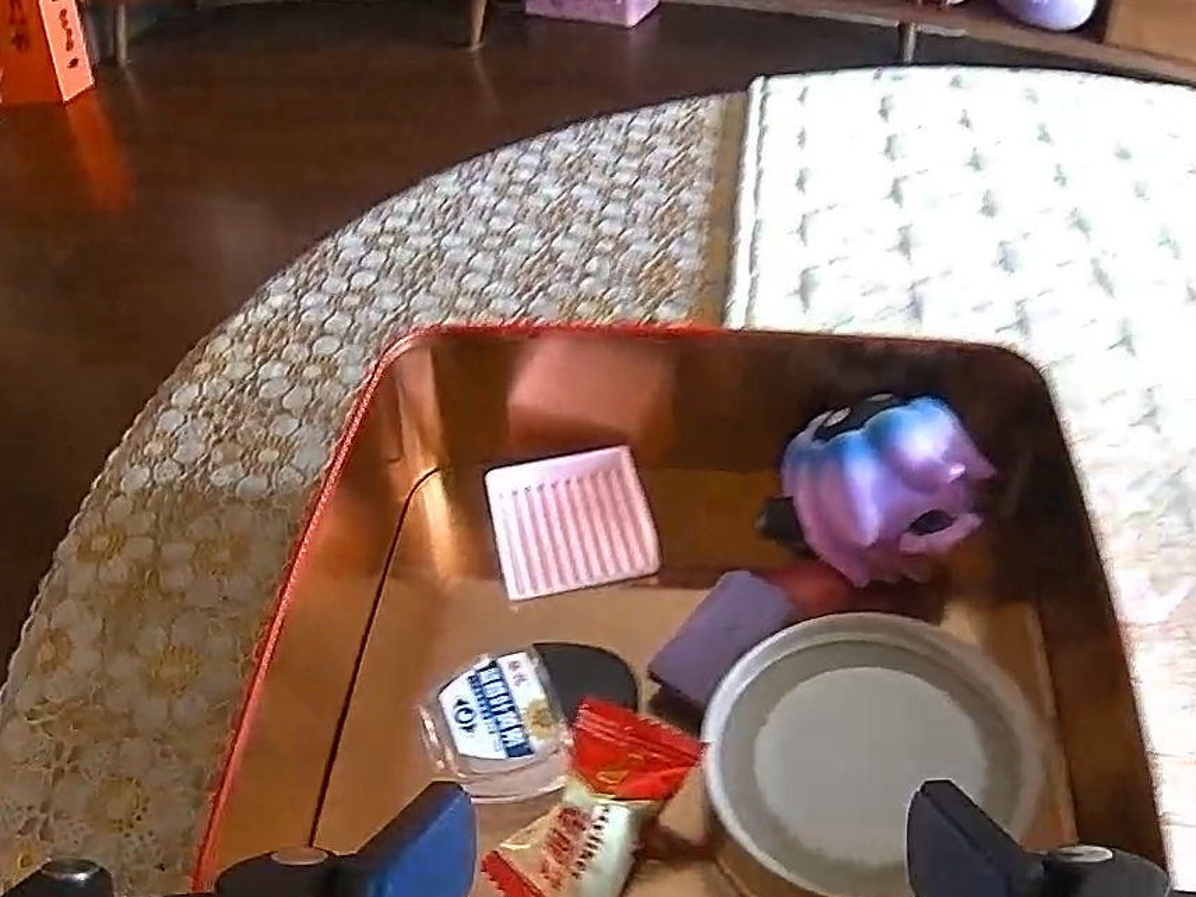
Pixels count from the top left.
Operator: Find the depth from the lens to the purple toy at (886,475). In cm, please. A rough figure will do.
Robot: About 26 cm
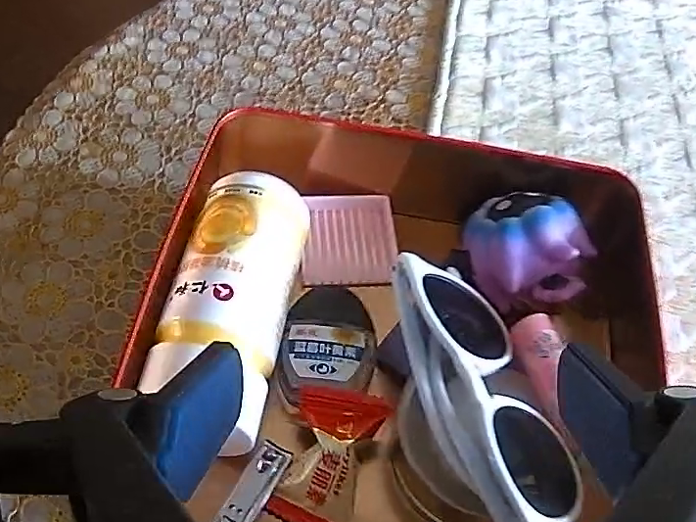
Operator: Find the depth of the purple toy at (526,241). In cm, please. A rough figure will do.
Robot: About 29 cm
